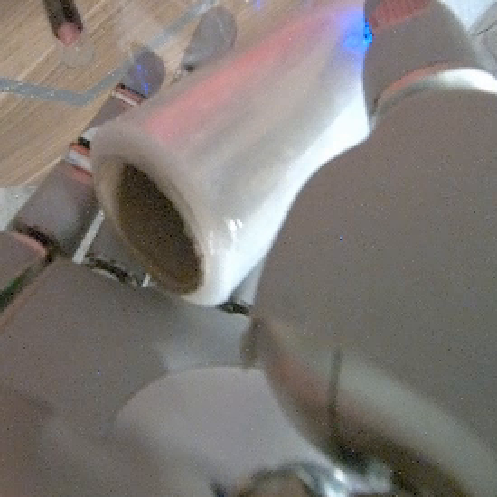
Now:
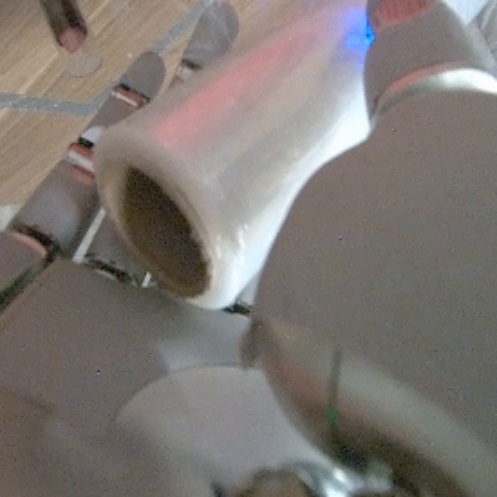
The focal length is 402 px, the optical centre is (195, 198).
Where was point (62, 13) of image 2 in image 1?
[60, 10]
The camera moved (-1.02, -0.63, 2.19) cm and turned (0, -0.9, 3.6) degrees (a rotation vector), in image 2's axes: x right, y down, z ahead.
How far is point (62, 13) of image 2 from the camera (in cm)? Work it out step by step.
In image 1: (60, 10)
Lens distortion: small, but non-square pixels can throw off triangulation
Depth by eye ≈ 19.6 cm
